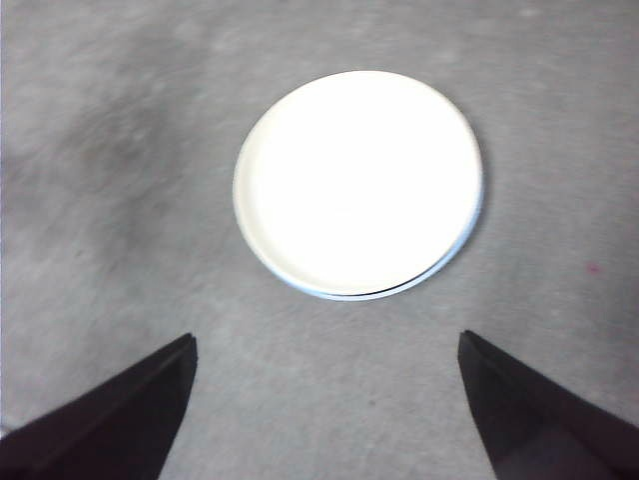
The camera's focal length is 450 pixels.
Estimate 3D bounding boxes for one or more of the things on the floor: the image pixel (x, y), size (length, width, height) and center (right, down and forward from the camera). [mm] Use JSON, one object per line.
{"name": "white plate", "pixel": [357, 185], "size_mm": [211, 206, 25], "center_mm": [29, -52, 396]}

